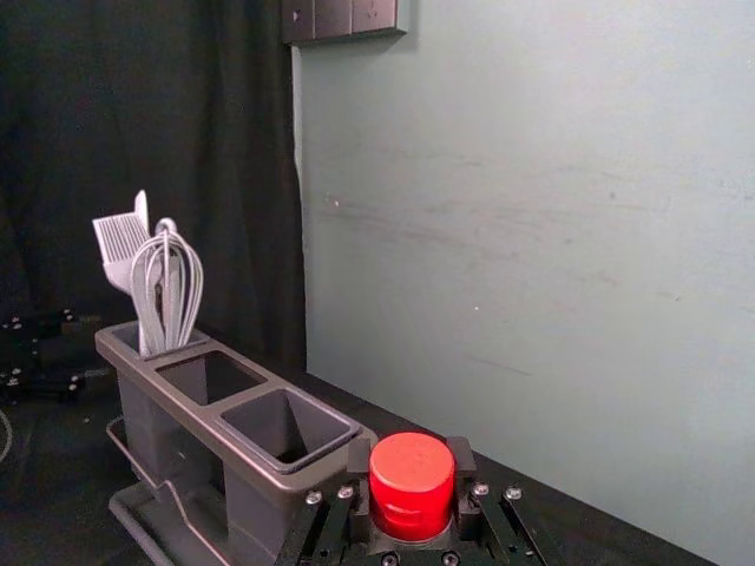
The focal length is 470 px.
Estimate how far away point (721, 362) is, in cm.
59.1
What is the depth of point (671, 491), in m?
0.66
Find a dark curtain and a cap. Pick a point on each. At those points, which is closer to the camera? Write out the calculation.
Dark curtain: pixel (143, 107), depth: about 79.3 cm
Cap: pixel (411, 484), depth: about 12.6 cm
Comparison: 12.6 < 79.3
Answer: cap
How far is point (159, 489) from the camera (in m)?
0.33
